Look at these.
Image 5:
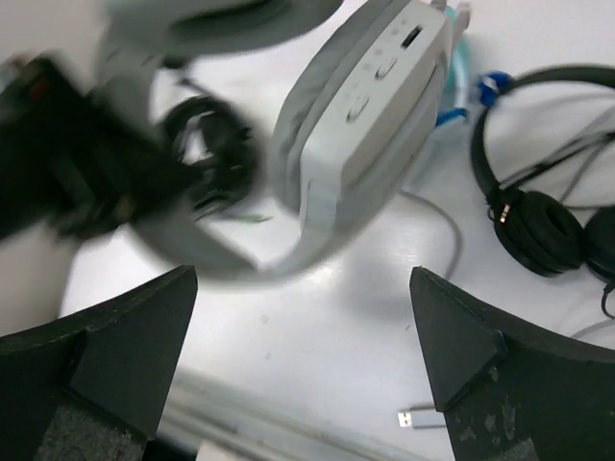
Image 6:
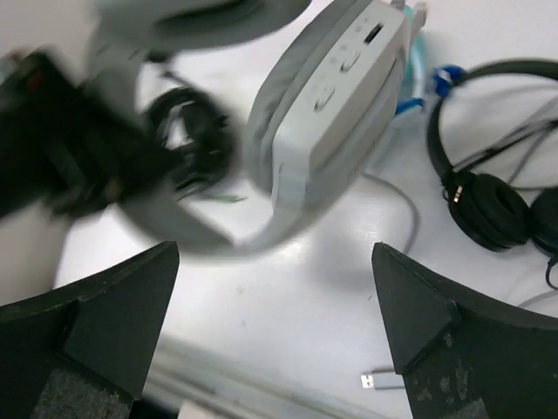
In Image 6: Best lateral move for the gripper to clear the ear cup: left.
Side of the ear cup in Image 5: right.
